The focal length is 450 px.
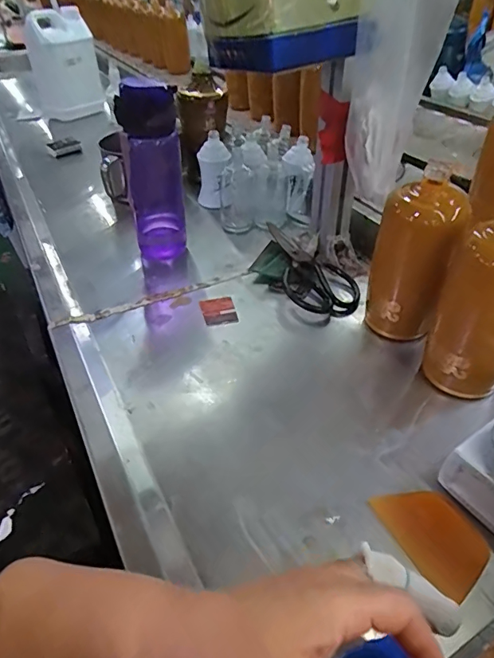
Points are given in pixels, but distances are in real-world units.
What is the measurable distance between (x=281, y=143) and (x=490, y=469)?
0.598m

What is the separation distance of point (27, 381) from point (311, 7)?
0.601m

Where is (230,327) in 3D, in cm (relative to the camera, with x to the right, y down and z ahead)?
(-2.0, -0.2, 53.8)

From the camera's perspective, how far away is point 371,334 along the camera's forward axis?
53.3 centimetres

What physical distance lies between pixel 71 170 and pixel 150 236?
468 mm

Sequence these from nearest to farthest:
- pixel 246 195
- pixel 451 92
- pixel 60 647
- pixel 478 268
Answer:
pixel 60 647 < pixel 478 268 < pixel 246 195 < pixel 451 92

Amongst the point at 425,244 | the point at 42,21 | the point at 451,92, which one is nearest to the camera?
the point at 425,244

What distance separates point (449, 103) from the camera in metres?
1.012

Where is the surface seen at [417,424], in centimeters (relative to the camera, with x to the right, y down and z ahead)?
(16.2, 9.0, 42.2)

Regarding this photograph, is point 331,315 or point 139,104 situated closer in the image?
point 139,104

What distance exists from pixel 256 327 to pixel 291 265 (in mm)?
107

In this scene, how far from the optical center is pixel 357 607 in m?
0.207

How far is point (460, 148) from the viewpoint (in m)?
0.874

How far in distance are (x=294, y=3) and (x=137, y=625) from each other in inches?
17.78

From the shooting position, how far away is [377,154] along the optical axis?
0.442 metres

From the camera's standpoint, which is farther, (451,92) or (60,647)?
(451,92)

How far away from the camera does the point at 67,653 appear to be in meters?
0.209

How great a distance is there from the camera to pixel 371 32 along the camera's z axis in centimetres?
40.2

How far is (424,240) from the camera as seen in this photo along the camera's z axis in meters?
0.441

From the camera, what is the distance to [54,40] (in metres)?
0.890

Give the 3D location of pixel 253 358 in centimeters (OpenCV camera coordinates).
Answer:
(0.8, 3.3, 49.4)

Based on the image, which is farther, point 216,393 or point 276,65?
point 216,393

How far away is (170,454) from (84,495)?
191 millimetres
